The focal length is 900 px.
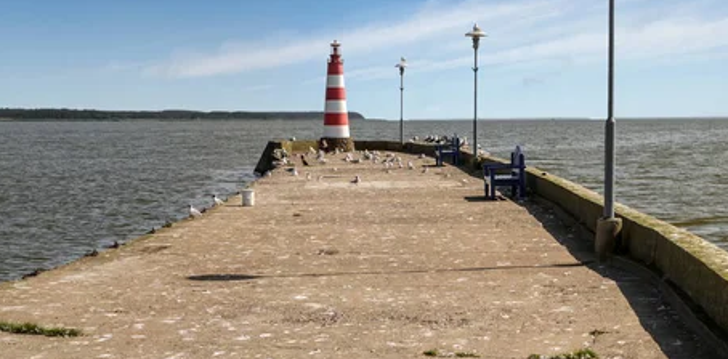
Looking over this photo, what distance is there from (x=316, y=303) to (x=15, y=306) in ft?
11.8

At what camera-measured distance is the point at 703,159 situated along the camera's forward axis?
69.5m

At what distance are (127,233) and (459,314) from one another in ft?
59.9

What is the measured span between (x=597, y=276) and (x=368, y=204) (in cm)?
1132

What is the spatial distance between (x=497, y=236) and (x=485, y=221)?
2226 millimetres

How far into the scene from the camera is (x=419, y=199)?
79.3 feet

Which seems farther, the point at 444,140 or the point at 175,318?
the point at 444,140

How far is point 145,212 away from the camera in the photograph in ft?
108

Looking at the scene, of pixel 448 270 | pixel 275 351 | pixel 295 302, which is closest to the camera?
pixel 275 351

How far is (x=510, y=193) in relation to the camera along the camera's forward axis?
2498cm

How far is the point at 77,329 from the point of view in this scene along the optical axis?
31.5ft

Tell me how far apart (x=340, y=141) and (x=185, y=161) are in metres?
23.9

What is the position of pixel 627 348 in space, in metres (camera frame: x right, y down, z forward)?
(2.57, 1.65, 8.74)

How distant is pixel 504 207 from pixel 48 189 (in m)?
28.8

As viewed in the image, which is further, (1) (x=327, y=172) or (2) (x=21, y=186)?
(2) (x=21, y=186)

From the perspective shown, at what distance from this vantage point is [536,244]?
1539 centimetres

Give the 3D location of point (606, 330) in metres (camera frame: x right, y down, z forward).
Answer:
(2.55, 1.59, 9.43)

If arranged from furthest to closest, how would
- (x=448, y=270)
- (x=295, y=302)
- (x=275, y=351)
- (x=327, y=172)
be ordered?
(x=327, y=172)
(x=448, y=270)
(x=295, y=302)
(x=275, y=351)

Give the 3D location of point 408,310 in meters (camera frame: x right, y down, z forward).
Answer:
(0.52, 1.54, 10.60)

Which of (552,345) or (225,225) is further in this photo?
(225,225)

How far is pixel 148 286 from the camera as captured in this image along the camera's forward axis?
1224 centimetres

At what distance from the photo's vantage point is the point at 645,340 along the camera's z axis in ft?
29.5

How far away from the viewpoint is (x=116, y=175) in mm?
55099
